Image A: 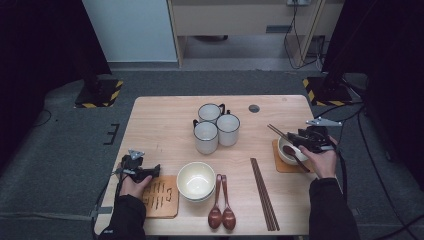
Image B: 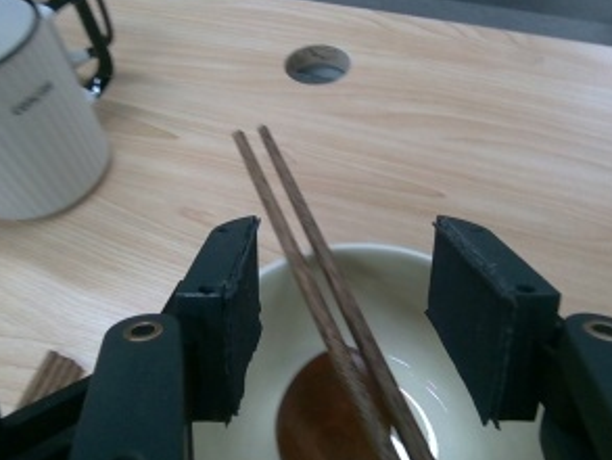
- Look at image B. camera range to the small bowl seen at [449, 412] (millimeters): 176
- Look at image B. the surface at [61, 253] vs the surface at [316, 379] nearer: surface at [316, 379]
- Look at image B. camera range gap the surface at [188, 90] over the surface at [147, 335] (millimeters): 262
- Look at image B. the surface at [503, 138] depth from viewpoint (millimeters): 285
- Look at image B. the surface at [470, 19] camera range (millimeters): 1401
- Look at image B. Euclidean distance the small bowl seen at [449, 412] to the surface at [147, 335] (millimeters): 145
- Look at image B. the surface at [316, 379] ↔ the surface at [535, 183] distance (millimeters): 178
